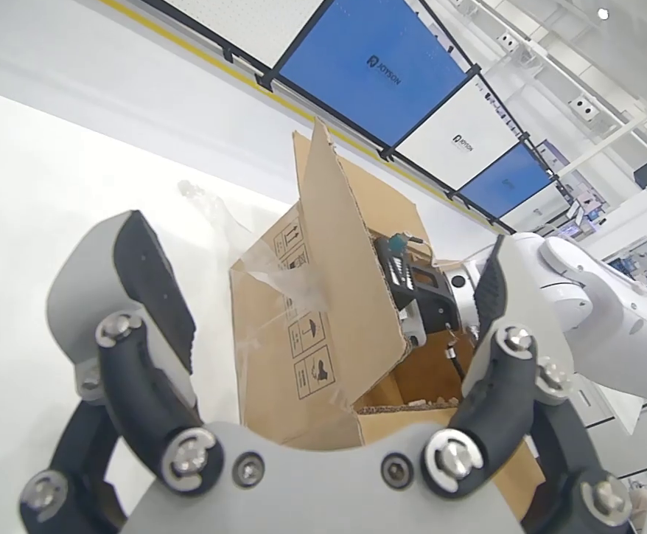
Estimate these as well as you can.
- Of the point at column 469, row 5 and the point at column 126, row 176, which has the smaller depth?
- Looks like the point at column 126, row 176.
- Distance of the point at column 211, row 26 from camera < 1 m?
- No.
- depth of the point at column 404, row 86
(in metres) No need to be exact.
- Maybe 2.8 m.
